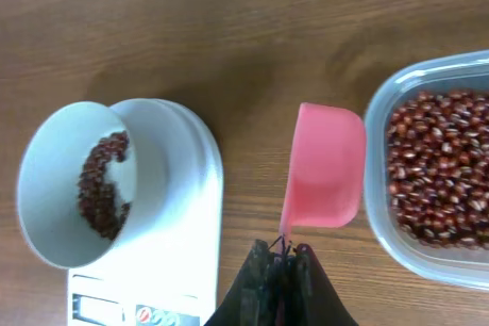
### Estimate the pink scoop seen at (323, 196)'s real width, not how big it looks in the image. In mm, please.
24

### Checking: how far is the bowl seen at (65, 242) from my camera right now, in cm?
26.6

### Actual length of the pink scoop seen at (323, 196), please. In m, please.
0.040

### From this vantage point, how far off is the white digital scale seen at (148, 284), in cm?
28.8

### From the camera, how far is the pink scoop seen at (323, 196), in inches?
4.3

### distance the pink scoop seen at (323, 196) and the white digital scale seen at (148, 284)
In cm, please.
24.5

